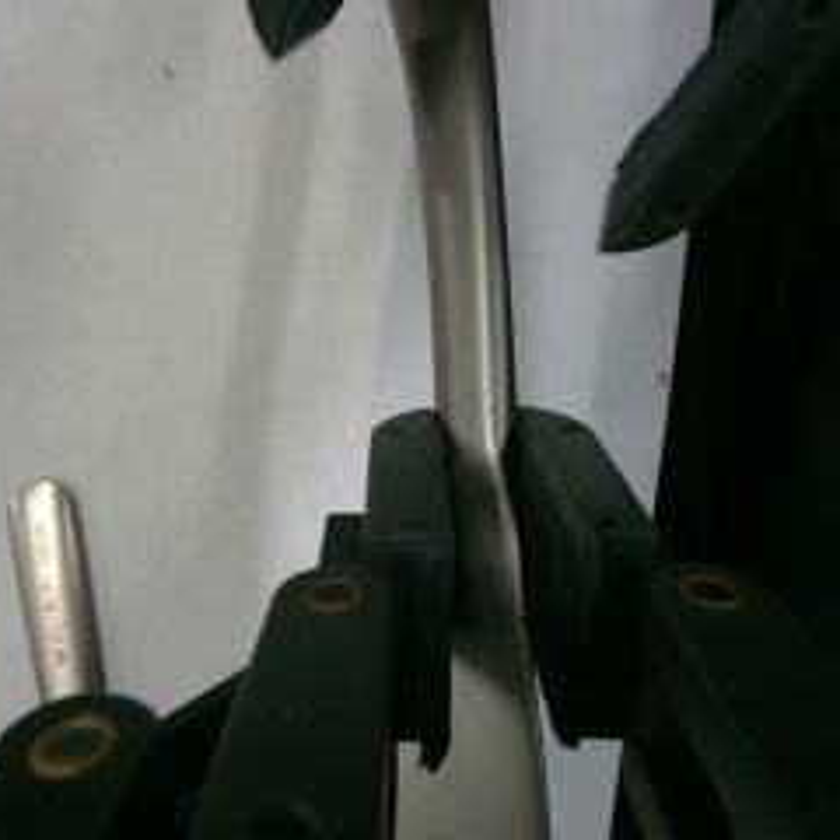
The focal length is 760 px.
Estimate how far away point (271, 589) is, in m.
0.166
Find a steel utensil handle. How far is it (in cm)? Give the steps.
Location: (43, 526)
Endpoints: (21, 596), (87, 585)
Size in pixels = sqrt((87 - 21)**2 + (596 - 585)**2) = 67 px
True size ~ 1.4 cm
Depth = focal length * true size / size in pixels = 760 * 1.4 / 67 = 15.9 cm
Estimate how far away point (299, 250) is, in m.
0.175
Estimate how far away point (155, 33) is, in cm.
17.8
